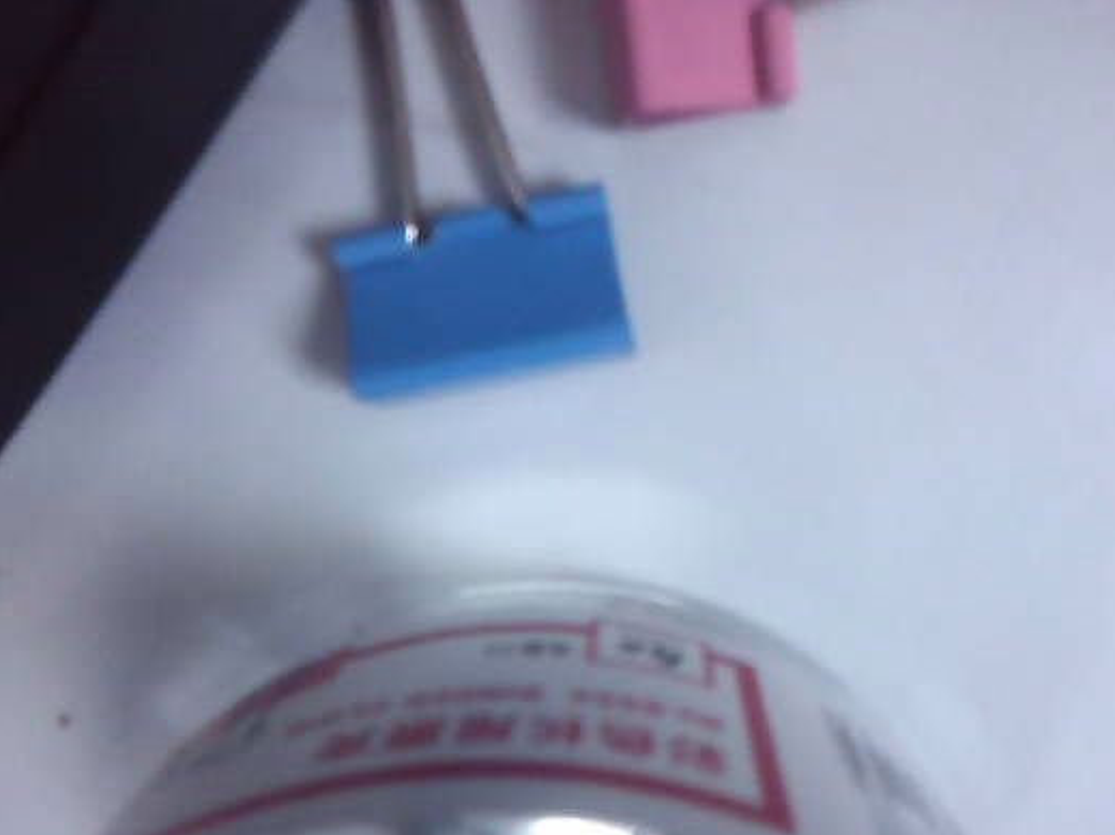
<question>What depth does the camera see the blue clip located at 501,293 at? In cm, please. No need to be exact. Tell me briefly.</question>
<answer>The blue clip located at 501,293 sits 9 centimeters from the camera.</answer>
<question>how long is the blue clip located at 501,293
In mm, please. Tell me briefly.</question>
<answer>Measured end to end, the blue clip located at 501,293 is approximately 24 millimeters.</answer>
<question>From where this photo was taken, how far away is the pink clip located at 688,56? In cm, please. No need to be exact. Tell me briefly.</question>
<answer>The pink clip located at 688,56 lies at roughly 8 centimeters from the camera.</answer>
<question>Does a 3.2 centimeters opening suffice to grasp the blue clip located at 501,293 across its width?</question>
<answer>yep</answer>
